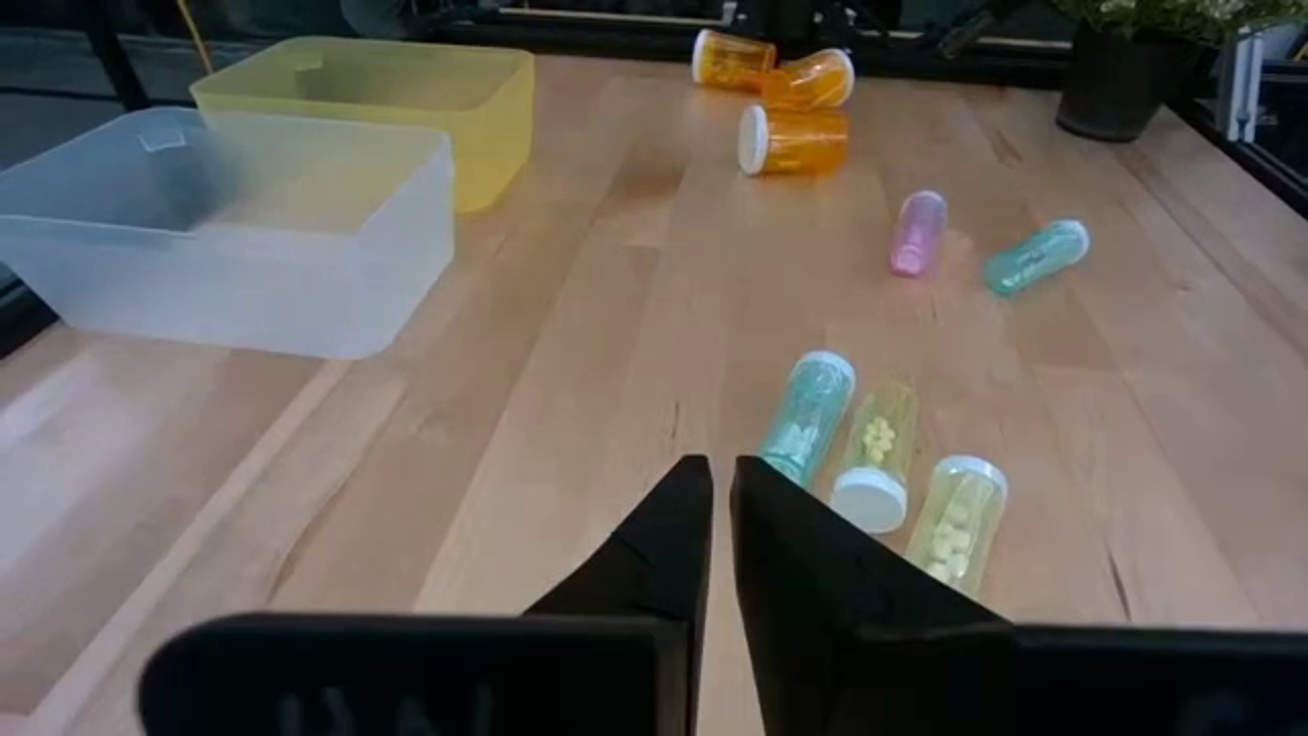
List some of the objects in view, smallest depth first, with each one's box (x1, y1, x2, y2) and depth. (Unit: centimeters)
clear bottle with pills: [905, 456, 1008, 597]; 23.3 cm
clear bottle with pills: [830, 382, 918, 534]; 23.9 cm
clear bottle with pills: [760, 352, 856, 489]; 28.1 cm
teal bottle: [985, 219, 1089, 296]; 37.4 cm
pink bottle: [891, 190, 948, 276]; 39.0 cm
clear plastic bin: [0, 108, 454, 358]; 40.8 cm
clear bottle with pills: [738, 104, 848, 176]; 46.4 cm
yellow plastic bin: [190, 37, 533, 213]; 49.2 cm
potted plant: [1055, 0, 1308, 141]; 51.6 cm

